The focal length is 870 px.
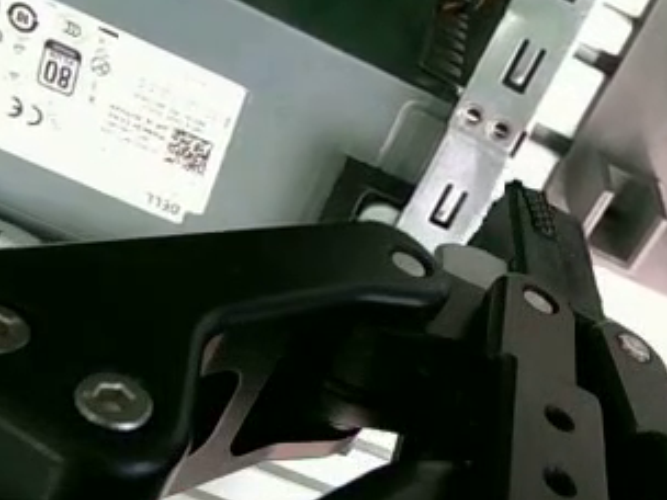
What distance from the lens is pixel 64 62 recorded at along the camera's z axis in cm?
21.7

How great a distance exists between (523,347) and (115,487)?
0.170 feet

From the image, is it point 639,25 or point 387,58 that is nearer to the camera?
point 387,58

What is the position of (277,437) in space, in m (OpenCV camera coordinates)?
(-0.007, 0.024, 0.111)

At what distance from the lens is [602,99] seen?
34.9 cm

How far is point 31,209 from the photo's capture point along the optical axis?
238 millimetres

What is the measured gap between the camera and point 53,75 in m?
0.219

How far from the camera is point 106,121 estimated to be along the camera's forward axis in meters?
0.223

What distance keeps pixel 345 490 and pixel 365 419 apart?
0.030m

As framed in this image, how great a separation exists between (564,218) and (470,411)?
0.064 m

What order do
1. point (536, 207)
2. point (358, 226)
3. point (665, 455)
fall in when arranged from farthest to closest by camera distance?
point (536, 207)
point (358, 226)
point (665, 455)

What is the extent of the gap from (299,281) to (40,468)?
3.9 centimetres

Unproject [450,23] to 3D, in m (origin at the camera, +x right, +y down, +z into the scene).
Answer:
(0.035, -0.067, 0.257)

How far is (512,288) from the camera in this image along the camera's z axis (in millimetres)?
119

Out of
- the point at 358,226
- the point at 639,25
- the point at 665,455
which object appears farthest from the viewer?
the point at 639,25

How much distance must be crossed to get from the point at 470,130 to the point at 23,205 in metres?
0.119

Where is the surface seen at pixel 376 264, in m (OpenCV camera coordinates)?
(0.006, 0.002, 0.114)

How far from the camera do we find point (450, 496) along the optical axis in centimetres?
8.8

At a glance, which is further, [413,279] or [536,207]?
[536,207]

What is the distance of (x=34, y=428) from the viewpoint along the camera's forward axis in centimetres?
7.4

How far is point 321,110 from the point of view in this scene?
0.693 feet

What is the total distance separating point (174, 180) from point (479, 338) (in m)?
0.132

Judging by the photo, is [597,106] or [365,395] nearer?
[365,395]
